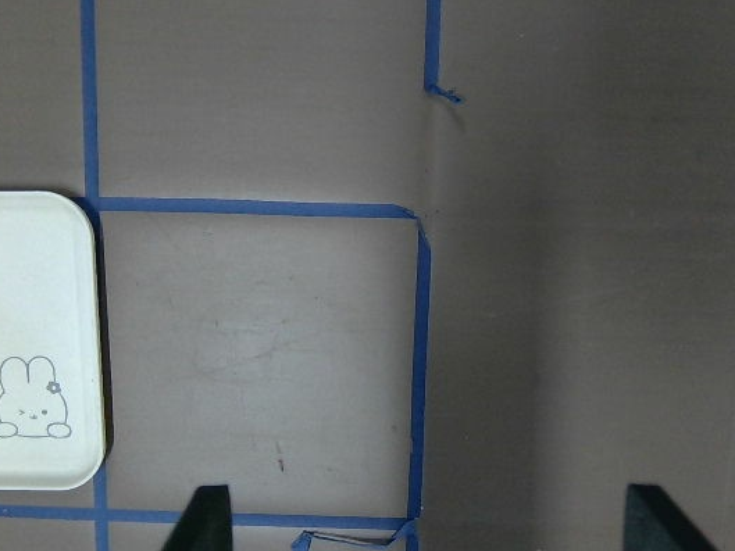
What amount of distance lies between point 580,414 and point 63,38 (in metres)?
0.460

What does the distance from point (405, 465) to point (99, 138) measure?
1.074ft

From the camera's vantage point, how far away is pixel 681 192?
45.4 centimetres

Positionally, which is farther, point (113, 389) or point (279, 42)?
point (113, 389)

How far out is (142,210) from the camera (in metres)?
0.468

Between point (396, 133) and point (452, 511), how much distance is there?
0.941 feet

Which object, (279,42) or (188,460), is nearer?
(279,42)

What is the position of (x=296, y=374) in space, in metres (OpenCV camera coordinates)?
(-0.053, 0.073, 0.482)

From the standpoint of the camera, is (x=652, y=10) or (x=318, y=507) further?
(x=318, y=507)

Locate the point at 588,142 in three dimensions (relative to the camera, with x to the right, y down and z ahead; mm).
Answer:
(156, -94, 451)

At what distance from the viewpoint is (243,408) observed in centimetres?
48.7

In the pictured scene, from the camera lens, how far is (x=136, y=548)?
19.91 inches

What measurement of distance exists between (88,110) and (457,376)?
0.327m

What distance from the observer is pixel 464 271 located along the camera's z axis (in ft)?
1.531

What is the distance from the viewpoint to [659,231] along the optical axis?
458 millimetres

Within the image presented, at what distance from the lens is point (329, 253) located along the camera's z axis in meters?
0.468

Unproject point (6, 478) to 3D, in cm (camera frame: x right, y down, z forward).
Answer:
(-27.6, 15.5, 50.0)

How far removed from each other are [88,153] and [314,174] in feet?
0.531

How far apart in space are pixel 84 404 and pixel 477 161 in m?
0.341

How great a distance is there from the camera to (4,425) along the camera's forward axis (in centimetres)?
49.4

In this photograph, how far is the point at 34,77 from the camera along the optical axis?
1.498 feet
